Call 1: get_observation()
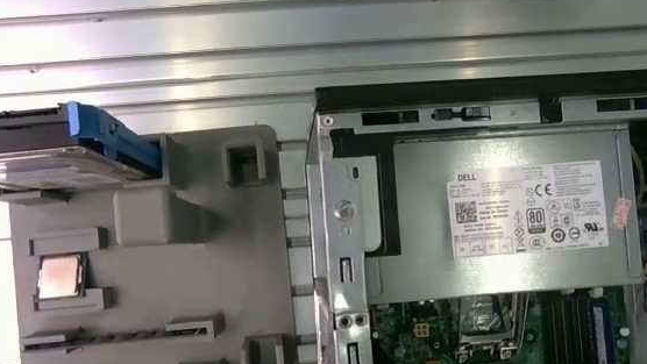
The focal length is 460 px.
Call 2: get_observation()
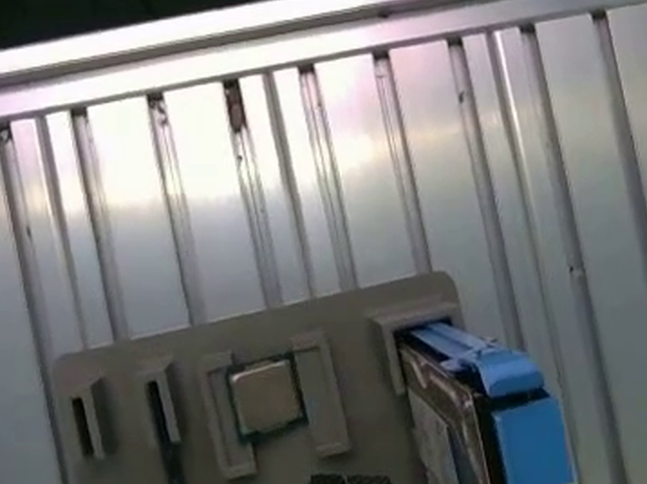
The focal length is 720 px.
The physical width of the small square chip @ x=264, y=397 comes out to 32 mm.
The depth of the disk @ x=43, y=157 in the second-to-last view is 231 mm.
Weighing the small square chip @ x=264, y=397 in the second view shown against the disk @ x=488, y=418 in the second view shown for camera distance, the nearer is the disk.
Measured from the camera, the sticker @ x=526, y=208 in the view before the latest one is 222 mm away.
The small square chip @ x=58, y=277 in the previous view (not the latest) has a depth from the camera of 355 mm.
